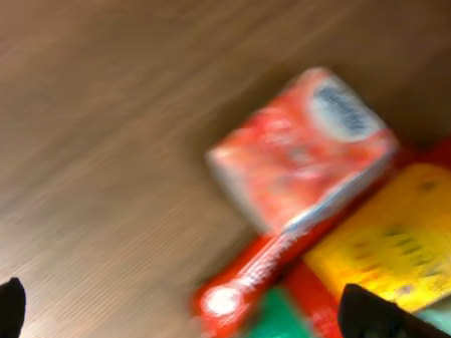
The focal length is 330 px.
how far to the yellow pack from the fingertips 0.114 meters from the fingertips.
